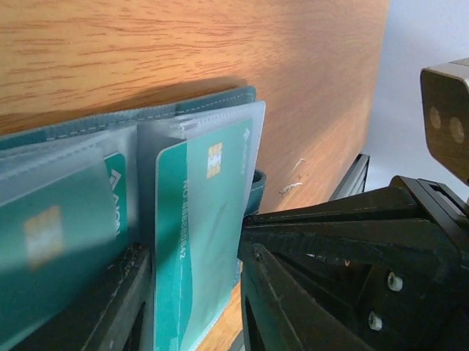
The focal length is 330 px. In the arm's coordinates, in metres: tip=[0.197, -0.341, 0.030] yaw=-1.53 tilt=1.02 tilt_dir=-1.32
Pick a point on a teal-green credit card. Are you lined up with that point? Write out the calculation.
Teal-green credit card: pixel (4, 270)
Going straight down, the gripper lands at: (177, 254)
Offset right in the image ≈ -0.046 m
Offset up in the image ≈ 0.022 m (measured parallel to the ground, though from here the point appears below the landing spot)
Image right, in the arm's axes = (cos(yaw), sin(yaw)) = (cos(-1.53), sin(-1.53)) = (0.041, -0.999)
Image up, in the arm's axes = (-sin(yaw), cos(yaw)) = (0.999, 0.041)
Move = offset right × image right + offset up × image up = -0.046 × (0.041, -0.999) + 0.022 × (0.999, 0.041) = (0.020, 0.047) m
New position = tip + move = (0.197, -0.341) + (0.020, 0.047) = (0.217, -0.294) m
Length of the move = √(0.020² + 0.047²) = 0.051 m
Lined up (within 0.02 m)? 0.051 ≥ 0.02, so no
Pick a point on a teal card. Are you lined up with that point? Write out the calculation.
Teal card: pixel (201, 184)
Going straight down, the gripper lands at: (177, 254)
Offset right in the image ≈ 0.012 m
Offset up in the image ≈ 0.019 m
Image right, in the arm's axes = (cos(yaw), sin(yaw)) = (cos(-1.53), sin(-1.53)) = (0.041, -0.999)
Image up, in the arm's axes = (-sin(yaw), cos(yaw)) = (0.999, 0.041)
Move = offset right × image right + offset up × image up = 0.012 × (0.041, -0.999) + 0.019 × (0.999, 0.041) = (0.019, -0.011) m
New position = tip + move = (0.197, -0.341) + (0.019, -0.011) = (0.216, -0.352) m
Length of the move = √(0.019² + (-0.011)²) = 0.022 m
Lined up (within 0.02 m)? 0.022 ≥ 0.02, so no
